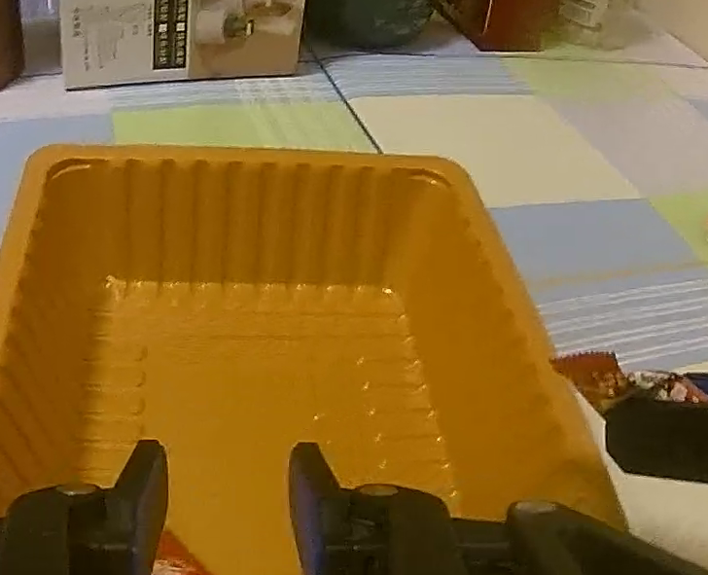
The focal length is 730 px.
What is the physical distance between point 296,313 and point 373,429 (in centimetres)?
7.6

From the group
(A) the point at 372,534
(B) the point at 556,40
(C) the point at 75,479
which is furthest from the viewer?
(B) the point at 556,40

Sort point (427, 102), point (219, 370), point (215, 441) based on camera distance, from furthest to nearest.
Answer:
point (427, 102) > point (219, 370) > point (215, 441)

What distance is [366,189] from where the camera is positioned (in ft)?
1.167

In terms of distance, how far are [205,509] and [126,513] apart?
180 mm

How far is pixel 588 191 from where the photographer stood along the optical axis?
1.587 feet

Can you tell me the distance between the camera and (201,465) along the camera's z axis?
0.284 metres

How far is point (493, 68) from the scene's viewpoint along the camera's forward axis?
61.3 centimetres

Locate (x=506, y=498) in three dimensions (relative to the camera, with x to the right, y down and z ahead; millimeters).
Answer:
(60, 79, 264)

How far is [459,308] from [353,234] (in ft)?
0.235

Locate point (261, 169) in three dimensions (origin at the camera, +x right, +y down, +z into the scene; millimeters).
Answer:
(-43, -56, 340)

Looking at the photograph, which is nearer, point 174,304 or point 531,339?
point 531,339

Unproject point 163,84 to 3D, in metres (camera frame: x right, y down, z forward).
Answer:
(-0.140, -0.153, 0.517)

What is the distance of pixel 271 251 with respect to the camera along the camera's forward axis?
1.182ft

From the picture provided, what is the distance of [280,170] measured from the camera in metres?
0.342

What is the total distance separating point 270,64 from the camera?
539 millimetres

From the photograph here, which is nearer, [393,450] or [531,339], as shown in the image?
[531,339]

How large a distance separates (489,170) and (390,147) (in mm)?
70

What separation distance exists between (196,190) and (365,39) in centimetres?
31.3

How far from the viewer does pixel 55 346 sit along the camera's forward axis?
276 millimetres

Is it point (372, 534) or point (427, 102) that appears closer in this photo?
point (372, 534)

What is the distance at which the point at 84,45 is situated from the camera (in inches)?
18.59

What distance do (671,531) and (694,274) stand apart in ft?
0.647
